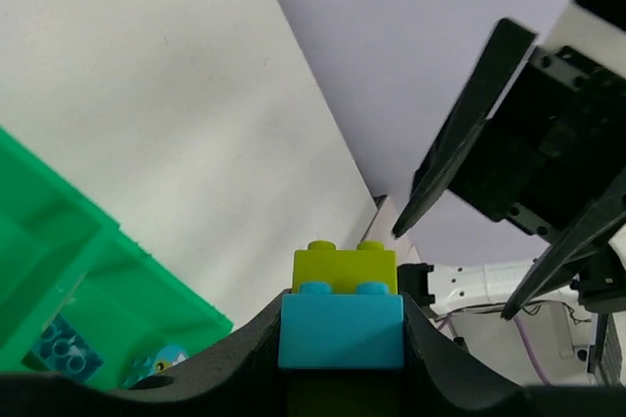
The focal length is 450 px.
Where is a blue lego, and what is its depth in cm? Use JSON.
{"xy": [331, 330], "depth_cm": 11.3}
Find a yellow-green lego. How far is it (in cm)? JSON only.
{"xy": [344, 270], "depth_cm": 13.5}
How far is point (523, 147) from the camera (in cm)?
24.6
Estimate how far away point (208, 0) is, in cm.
57.7
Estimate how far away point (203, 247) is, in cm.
49.4
